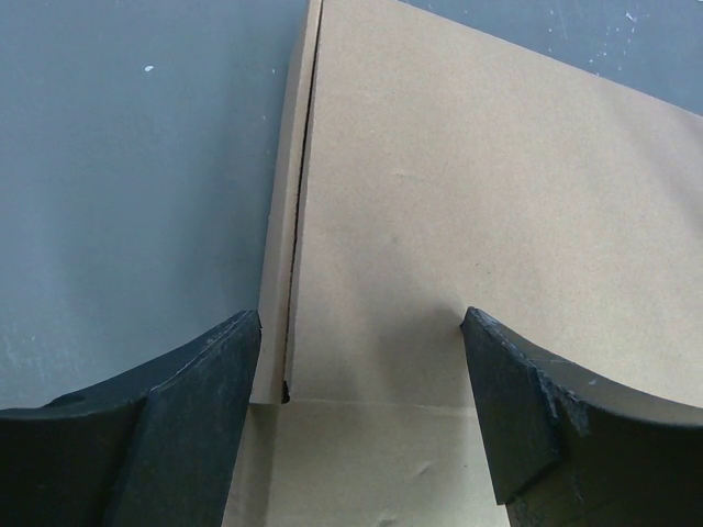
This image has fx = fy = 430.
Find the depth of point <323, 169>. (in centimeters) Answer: About 15.3 cm.
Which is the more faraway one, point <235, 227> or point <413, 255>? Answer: Point <235, 227>.
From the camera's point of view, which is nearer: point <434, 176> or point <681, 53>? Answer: Point <434, 176>.
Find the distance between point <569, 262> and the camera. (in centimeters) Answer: About 18.0 cm.
